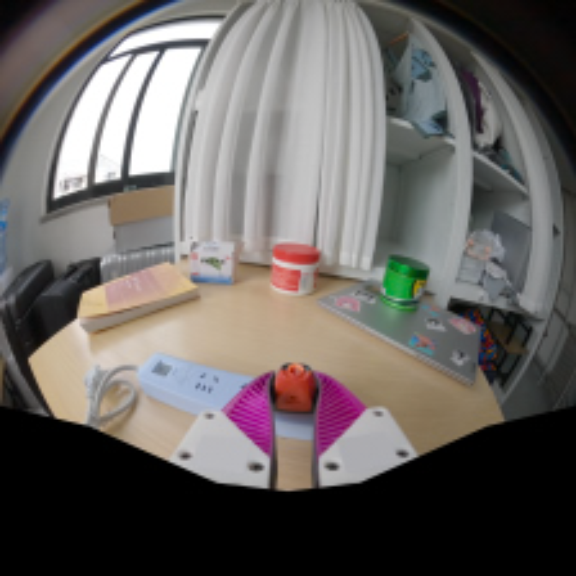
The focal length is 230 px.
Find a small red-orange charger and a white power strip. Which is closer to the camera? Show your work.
Small red-orange charger: at (294, 389), depth ≈ 12.4 cm
White power strip: at (165, 384), depth ≈ 17.5 cm
Compare the depths: 12.4 < 17.5
Answer: small red-orange charger
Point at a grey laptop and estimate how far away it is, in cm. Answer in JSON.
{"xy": [425, 335], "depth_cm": 31.4}
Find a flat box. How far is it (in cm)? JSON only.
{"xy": [140, 291], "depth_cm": 35.8}
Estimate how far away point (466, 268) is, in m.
0.494
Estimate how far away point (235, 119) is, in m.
0.420
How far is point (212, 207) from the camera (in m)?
0.498
